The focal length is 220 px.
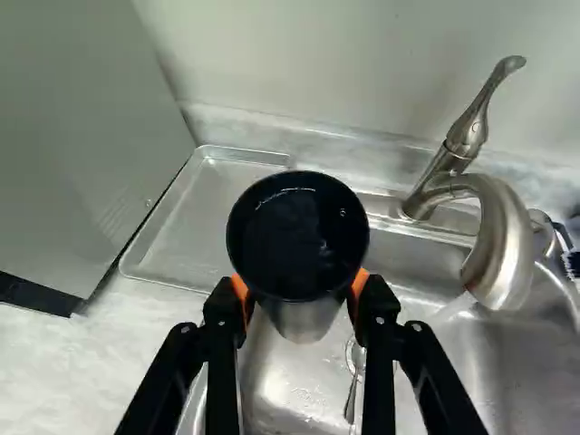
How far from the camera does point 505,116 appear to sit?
348mm

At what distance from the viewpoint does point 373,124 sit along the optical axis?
0.415 m

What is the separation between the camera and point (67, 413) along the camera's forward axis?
26.0 cm

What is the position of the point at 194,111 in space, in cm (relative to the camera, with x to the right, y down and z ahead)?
(-22.1, -24.6, 45.8)

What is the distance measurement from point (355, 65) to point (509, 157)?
33.1cm

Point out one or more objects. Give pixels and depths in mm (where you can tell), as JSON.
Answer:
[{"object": "silver tray", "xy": [181, 235], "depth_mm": 400}, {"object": "cup", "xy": [299, 232]}, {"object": "utensil", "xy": [351, 399], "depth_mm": 446}, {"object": "curved spout", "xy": [503, 235], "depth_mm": 179}]

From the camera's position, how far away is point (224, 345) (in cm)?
11.0

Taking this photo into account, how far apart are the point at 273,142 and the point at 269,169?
0.059 meters

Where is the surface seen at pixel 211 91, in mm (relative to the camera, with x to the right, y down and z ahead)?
(-175, -272, 435)

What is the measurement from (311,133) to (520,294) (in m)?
0.389

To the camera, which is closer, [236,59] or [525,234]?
[525,234]

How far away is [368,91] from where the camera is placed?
370 mm

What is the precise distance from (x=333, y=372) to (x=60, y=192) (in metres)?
0.556

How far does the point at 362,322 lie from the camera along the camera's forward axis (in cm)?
12.6

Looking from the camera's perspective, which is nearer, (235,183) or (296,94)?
(296,94)

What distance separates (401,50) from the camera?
31.2 cm

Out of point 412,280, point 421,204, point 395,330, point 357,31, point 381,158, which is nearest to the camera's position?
point 395,330

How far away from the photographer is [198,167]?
0.486 metres
